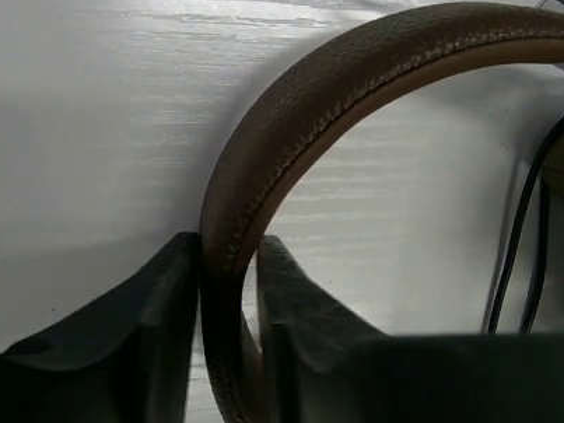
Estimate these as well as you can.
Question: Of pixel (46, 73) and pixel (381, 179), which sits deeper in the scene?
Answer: Pixel (381, 179), by depth.

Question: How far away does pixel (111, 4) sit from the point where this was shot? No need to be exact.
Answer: About 13cm from the camera.

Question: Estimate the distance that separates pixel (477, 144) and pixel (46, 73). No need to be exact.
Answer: About 13cm apart.

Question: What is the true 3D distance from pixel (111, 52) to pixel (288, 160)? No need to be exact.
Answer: Around 5cm.

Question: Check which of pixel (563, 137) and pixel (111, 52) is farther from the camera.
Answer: Pixel (563, 137) is the farther one.

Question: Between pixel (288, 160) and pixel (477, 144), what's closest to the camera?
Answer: Pixel (288, 160) is the nearer one.

